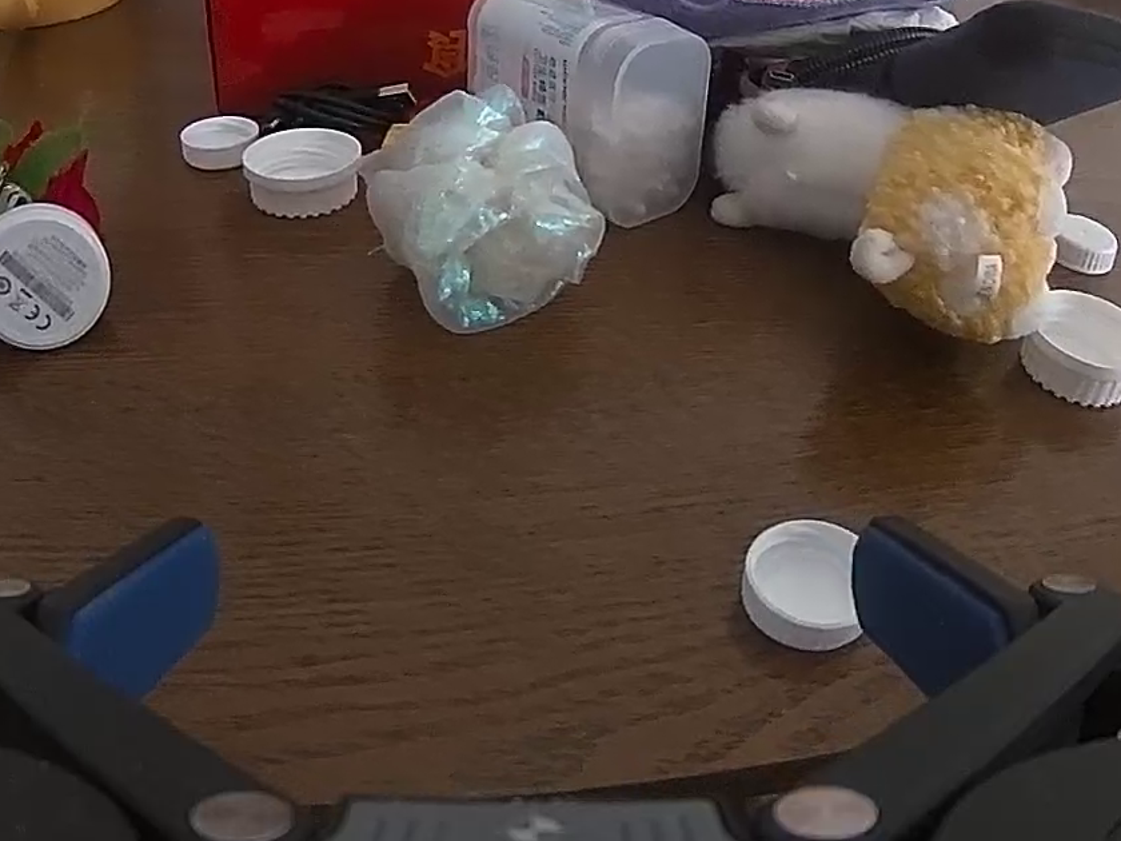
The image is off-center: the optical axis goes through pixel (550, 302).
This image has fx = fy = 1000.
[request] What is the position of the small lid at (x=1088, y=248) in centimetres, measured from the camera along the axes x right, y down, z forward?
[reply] (19.7, -1.2, 31.7)
